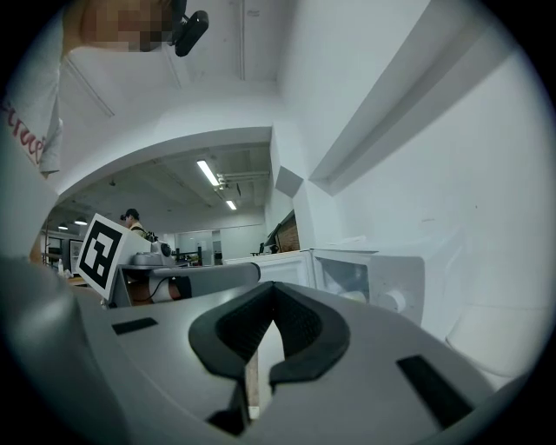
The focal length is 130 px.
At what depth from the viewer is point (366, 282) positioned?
515 mm

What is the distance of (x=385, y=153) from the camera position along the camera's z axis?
436 millimetres

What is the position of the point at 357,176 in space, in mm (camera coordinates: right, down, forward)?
(449, -231, 641)

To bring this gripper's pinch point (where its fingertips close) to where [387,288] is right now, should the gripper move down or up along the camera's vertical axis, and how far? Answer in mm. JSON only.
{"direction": "down", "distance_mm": 59}

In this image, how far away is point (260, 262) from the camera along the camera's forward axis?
20.05 inches

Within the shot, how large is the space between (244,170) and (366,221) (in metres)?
3.70

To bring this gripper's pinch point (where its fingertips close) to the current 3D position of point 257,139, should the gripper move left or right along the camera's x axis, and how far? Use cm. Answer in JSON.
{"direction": "left", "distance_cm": 19.6}

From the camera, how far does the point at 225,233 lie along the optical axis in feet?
17.28

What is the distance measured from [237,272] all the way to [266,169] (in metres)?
3.70

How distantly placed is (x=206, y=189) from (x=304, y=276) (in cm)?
501.0

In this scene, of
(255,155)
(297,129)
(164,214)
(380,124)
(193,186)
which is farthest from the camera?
(164,214)

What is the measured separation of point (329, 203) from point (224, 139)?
1206mm

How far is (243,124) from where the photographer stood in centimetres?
110.4

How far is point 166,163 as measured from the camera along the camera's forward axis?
2544 mm

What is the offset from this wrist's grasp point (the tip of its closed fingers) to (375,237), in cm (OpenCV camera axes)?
(50.0, 4.2, 45.1)

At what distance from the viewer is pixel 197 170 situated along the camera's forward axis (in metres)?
3.41

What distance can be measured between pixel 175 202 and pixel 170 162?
3.16 meters

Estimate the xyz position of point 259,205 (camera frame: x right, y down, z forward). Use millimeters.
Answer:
(-723, -553, 5502)

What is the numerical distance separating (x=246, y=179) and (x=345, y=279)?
3.47 m

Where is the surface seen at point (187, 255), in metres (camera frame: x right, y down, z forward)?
(-3.807, 1.599, 4.872)

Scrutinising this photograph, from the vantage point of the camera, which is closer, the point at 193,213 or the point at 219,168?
the point at 219,168

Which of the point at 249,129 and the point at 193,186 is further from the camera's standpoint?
the point at 193,186

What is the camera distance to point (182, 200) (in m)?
4.87

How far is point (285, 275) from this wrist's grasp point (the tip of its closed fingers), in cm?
44.7

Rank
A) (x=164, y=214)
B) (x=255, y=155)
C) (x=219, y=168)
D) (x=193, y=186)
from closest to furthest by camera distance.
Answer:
(x=255, y=155)
(x=219, y=168)
(x=193, y=186)
(x=164, y=214)

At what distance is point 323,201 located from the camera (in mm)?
915
